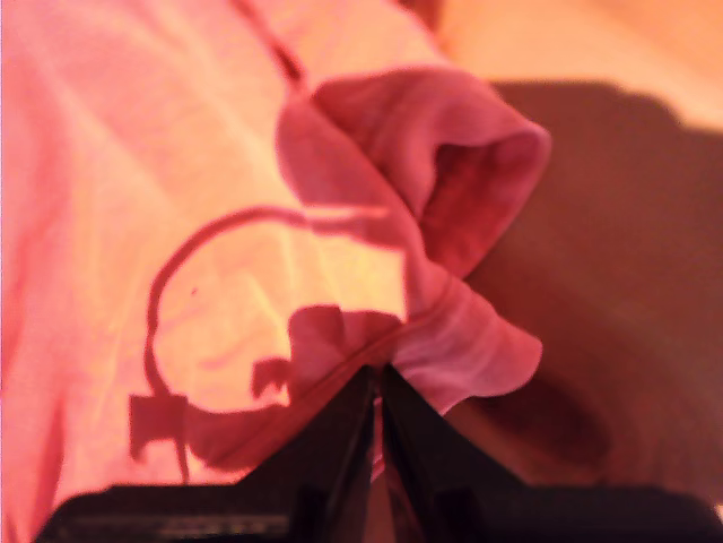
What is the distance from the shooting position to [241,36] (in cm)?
14.2

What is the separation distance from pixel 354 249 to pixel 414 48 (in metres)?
0.05

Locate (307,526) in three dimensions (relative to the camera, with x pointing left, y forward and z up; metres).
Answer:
(0.007, 0.059, -0.029)

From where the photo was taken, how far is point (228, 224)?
14.5cm

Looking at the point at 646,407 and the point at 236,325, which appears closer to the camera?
the point at 646,407

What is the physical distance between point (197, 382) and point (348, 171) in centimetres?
7.8

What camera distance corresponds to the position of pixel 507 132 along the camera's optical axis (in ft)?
0.39

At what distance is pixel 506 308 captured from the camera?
0.424 feet

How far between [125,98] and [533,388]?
141 millimetres

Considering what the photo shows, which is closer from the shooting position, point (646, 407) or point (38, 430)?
point (646, 407)

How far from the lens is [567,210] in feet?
0.41

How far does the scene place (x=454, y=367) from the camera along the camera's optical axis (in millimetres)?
120

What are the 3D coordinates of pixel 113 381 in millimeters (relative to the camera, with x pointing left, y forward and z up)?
(81, 165, -35)

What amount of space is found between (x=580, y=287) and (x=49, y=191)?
15.9 centimetres

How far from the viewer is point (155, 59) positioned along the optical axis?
151 millimetres

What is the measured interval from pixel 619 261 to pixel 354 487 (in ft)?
0.26

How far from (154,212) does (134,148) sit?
0.066 feet

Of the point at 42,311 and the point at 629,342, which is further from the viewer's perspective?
the point at 42,311

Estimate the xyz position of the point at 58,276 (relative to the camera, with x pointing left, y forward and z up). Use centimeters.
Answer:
(9.9, 16.5, -0.2)

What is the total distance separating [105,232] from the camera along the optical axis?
0.16 meters

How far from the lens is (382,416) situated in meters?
0.12
